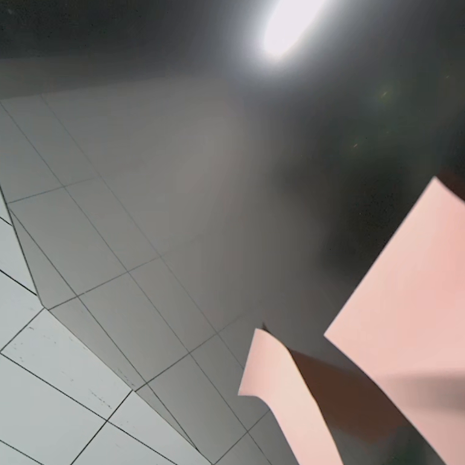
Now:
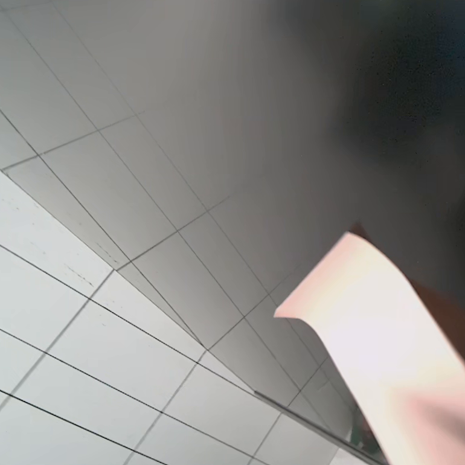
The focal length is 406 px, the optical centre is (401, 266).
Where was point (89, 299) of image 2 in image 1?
[107, 421]
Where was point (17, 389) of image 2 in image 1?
out of view
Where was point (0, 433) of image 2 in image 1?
out of view
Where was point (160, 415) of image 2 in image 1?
out of view
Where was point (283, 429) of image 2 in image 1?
out of view
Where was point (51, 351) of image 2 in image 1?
out of view
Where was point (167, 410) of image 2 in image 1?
out of view
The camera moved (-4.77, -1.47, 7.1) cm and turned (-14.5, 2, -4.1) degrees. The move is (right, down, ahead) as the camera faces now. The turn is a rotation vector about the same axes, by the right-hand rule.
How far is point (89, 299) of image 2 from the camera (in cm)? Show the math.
Same point in image 1: (107, 421)
Lens distortion: small, but non-square pixels can throw off triangulation
Depth ≈ 57.2 cm
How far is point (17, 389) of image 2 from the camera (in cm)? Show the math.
Same point in image 1: out of view, so can't triangulate
Depth ≈ 53.5 cm
